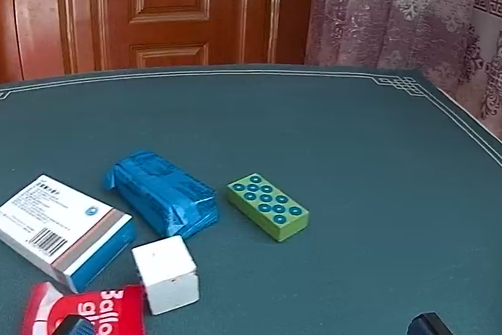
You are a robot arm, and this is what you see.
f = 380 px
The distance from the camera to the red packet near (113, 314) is 7 inches.
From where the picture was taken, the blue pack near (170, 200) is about 10 inches away.
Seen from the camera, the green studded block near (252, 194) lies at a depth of 11 inches.
